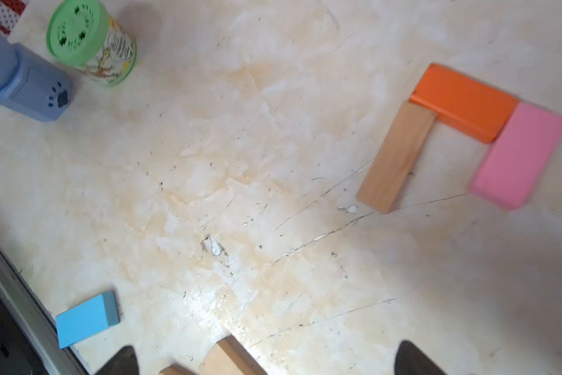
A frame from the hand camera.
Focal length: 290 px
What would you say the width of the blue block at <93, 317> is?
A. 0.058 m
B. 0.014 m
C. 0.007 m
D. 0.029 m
D.
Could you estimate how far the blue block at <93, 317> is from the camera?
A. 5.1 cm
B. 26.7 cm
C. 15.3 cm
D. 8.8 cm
B.
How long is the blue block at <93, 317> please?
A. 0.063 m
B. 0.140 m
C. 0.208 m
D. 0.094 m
A.
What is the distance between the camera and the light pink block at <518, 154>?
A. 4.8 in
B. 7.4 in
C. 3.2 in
B.
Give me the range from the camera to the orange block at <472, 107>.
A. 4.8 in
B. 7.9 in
B.
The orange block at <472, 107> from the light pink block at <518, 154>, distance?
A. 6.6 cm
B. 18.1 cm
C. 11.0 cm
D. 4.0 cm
D.
